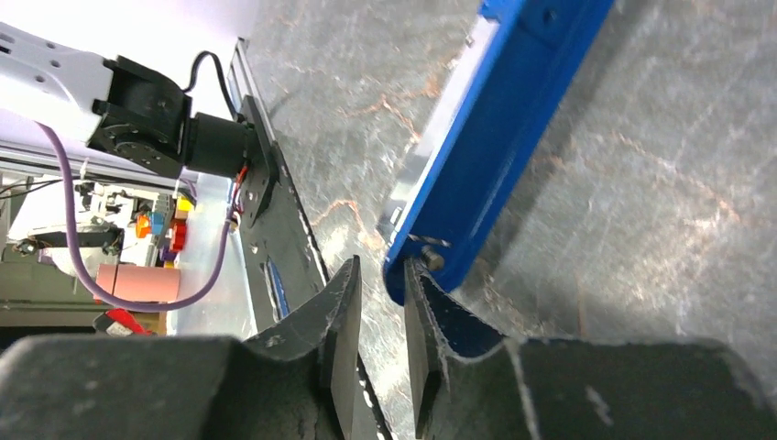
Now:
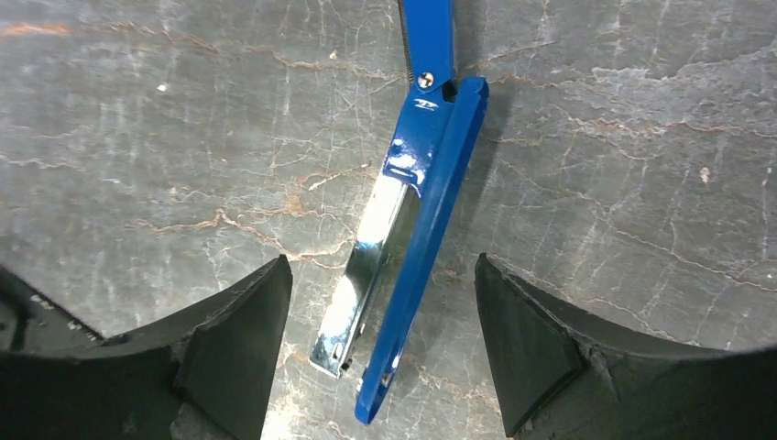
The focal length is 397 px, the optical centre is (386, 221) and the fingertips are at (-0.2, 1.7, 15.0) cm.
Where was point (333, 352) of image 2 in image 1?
[390, 216]
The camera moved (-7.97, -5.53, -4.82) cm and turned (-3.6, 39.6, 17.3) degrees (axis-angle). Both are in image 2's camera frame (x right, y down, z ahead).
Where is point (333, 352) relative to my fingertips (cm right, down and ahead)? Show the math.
Same point in image 1: (390, 216)
Lens distortion: small
Without the rotation = (390, 216) rotated by (3.6, -39.6, -17.3) degrees = (62, 235)
Shift in x = 62 - 333 = -271 px
Pixels from centre = 62 - 386 = -324 px
Depth = (focal length × move right - pixels from centre × move ahead) / shift = (397 × (-7.97) - (-324) × (-4.82)) / (-271) = (-3164.09 - 1561.68) / (-271) = -4725.77 / (-271) = 17.4 cm
Right of the camera = (x - centre x) × depth / focal length = (333 - 386) × 17.4 / 397 = -2.3 cm
Down from the camera = (y - centre y) × depth / focal length = (352 - 221) × 17.4 / 397 = 5.7 cm
From the fingertips = (right, down, depth) - fingertips = (-2.3, 5.7, 17.4) - (-0.2, 1.7, 15.0) = (-2.1, 4.0, 2.4) cm
Between the fingers? no
